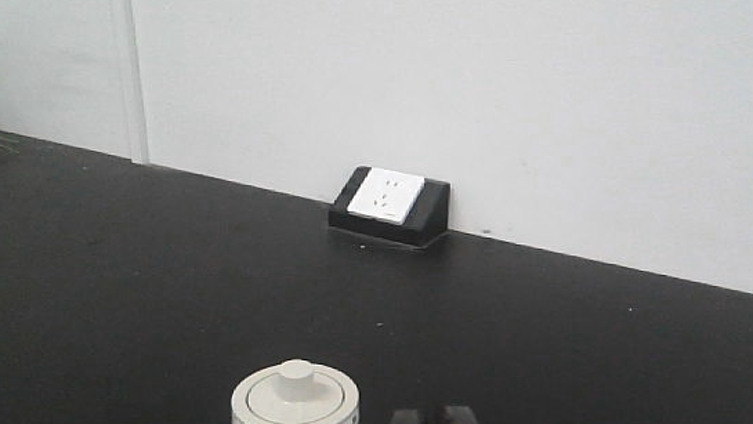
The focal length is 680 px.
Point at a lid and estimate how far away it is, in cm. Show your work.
Pixel: (294, 408)
Opposite edges: (232, 407), (357, 407)
Apparent span = 357 - 232 = 125 px
True span: about 7.6 cm
Depth = focal length * true span / apparent span = 680 * 7.6 / 125 = 41.3 cm
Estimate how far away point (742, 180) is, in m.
0.78
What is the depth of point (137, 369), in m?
0.60
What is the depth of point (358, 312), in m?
0.72
